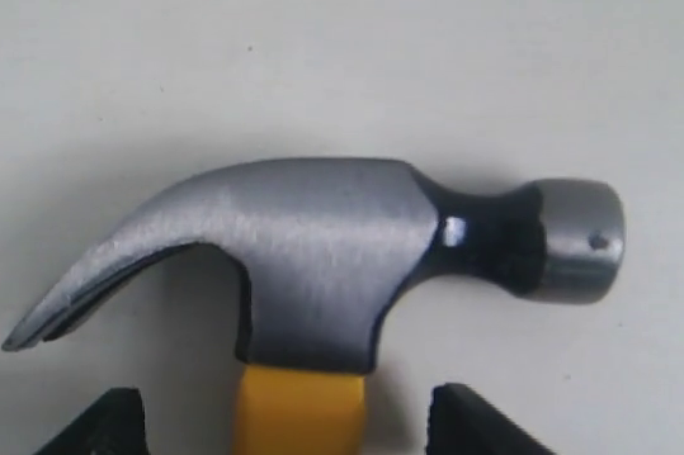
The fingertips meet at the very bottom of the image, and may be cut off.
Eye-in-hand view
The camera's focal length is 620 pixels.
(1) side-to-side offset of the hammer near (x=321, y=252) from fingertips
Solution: Best guess: 5 millimeters to the right.
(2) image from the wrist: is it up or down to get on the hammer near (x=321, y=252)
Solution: Head up to aim at the hammer near (x=321, y=252).
